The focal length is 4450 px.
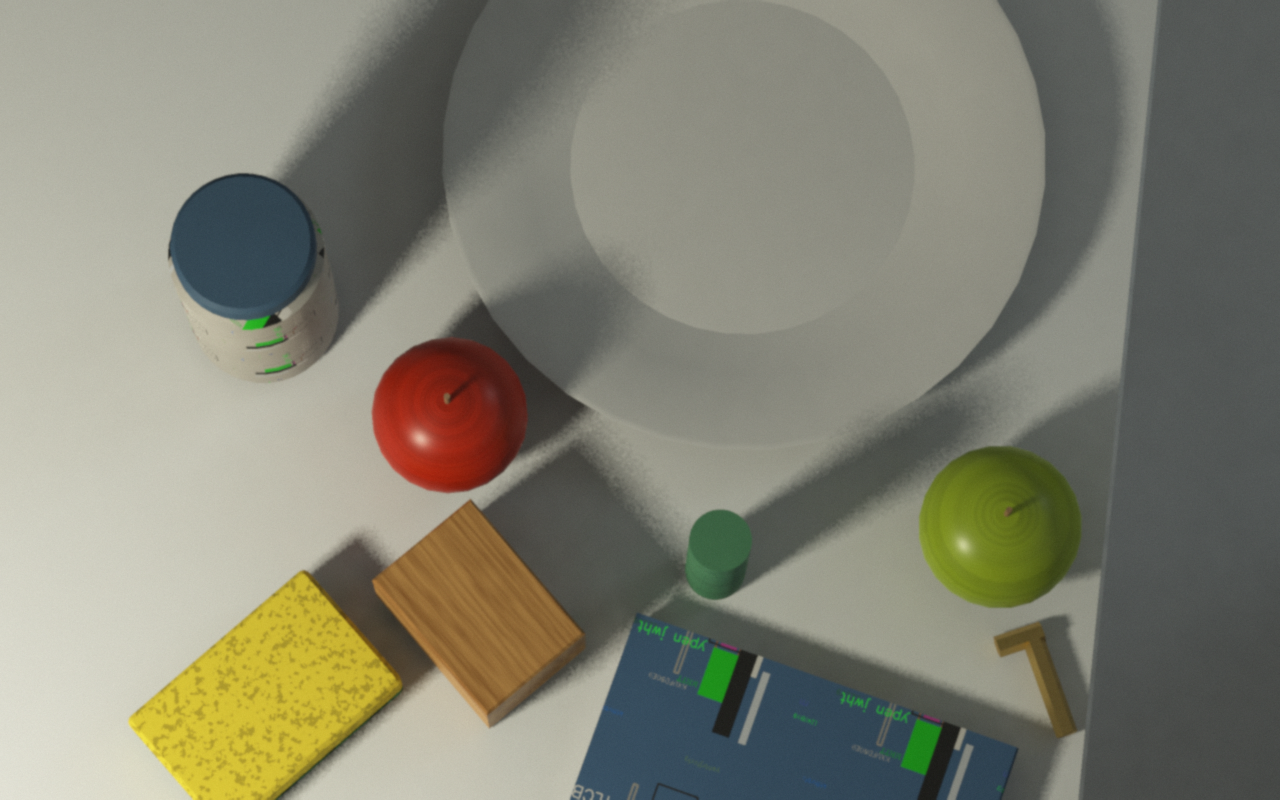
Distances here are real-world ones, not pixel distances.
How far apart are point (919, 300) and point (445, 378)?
211 mm

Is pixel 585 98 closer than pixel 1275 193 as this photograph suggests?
Yes

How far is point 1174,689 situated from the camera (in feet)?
9.080

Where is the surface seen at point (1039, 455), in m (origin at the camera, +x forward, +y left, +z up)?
(1.900, -0.171, -0.024)

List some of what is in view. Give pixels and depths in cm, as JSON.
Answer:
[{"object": "hex key", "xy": [1042, 673], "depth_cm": 187.3}, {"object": "cylinder", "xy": [718, 554], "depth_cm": 181.2}]

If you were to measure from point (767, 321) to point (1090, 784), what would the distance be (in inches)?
36.22

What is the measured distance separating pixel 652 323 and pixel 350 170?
5.80 inches

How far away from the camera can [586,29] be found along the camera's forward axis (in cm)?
192.5

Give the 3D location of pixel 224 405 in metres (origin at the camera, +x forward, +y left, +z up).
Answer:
(1.900, 0.177, -0.002)

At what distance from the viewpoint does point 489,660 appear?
72.21 inches

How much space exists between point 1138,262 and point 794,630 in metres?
0.988

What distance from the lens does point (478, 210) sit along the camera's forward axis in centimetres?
189.7

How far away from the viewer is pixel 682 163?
75.55 inches

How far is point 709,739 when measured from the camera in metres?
1.858

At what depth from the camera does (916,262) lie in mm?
1908

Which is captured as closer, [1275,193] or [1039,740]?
[1039,740]

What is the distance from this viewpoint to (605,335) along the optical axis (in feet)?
6.220
